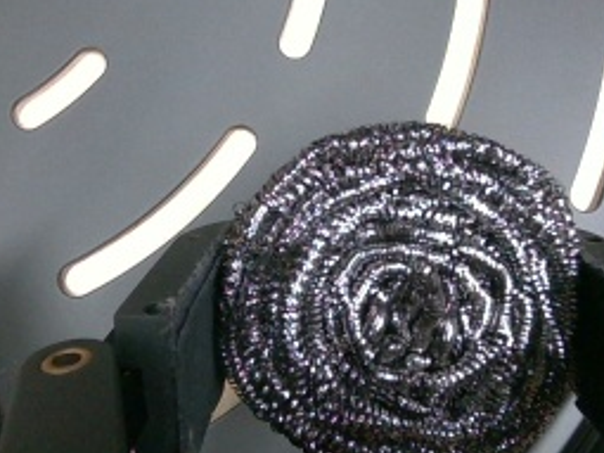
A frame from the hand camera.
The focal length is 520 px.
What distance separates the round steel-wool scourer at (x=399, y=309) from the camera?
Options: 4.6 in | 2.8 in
2.8 in

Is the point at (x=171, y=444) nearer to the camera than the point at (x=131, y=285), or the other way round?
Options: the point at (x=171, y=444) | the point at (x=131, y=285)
the point at (x=171, y=444)

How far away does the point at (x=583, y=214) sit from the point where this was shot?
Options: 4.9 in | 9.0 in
4.9 in

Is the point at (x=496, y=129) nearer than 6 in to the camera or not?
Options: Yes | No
Yes

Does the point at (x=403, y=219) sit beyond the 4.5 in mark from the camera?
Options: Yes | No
No

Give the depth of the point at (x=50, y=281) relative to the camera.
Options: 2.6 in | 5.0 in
5.0 in

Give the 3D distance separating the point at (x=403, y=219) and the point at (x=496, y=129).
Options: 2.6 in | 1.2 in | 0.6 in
2.6 in

